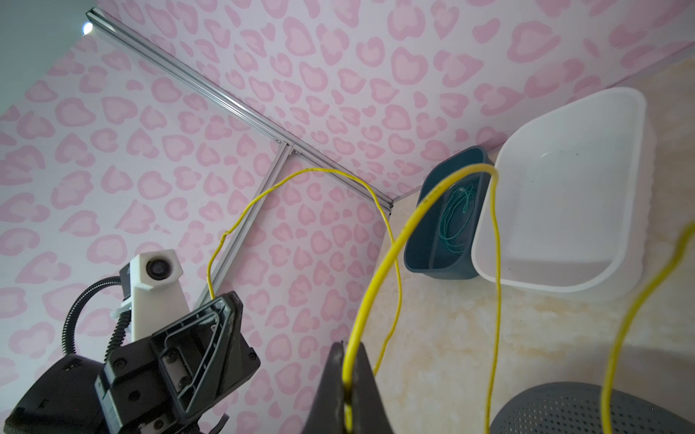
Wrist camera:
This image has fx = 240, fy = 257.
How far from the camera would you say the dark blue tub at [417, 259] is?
51.4 cm

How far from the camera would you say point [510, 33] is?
36.9 cm

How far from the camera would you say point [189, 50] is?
64.0 cm

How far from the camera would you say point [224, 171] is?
70.1 cm

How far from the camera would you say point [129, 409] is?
16.5 cm

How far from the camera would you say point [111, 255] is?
56.5 cm

